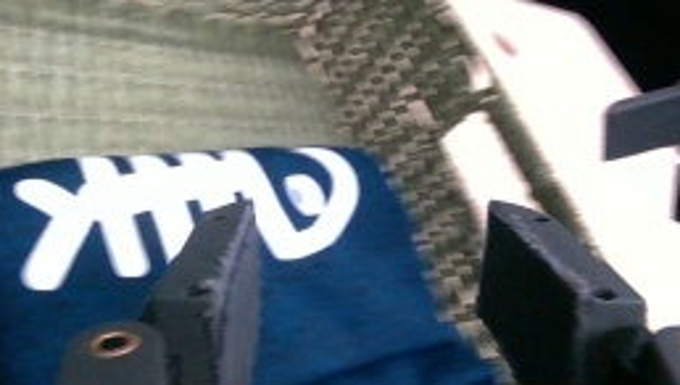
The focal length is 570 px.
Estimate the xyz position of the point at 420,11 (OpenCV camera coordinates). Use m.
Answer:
(0.044, -0.099, 0.320)

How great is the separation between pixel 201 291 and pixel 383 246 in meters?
0.201

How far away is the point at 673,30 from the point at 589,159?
1.250 metres

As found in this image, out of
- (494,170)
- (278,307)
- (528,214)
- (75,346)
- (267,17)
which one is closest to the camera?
(75,346)

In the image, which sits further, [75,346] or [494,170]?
[494,170]

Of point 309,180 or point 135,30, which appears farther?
point 135,30

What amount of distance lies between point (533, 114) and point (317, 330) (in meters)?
0.434

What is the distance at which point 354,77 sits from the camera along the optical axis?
1.215 feet

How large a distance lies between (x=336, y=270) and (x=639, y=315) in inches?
6.98

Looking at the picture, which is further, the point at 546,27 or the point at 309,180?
the point at 546,27

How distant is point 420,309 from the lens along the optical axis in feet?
0.849

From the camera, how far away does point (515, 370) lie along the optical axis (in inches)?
3.54

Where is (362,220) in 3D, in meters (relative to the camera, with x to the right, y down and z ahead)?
(0.010, 0.013, 0.273)

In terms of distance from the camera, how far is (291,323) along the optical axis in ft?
0.709

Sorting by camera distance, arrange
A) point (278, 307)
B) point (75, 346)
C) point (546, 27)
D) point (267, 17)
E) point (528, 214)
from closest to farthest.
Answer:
point (75, 346) → point (528, 214) → point (278, 307) → point (267, 17) → point (546, 27)

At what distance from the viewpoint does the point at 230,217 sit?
0.323ft

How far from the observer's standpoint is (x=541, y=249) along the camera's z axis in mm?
84

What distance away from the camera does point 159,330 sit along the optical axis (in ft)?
0.234

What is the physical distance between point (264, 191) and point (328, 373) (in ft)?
0.258

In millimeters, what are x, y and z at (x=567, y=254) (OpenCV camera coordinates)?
(33, 9, 82)

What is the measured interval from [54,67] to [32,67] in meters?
0.010

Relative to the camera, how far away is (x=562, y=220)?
10.11 inches

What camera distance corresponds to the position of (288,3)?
38.7cm
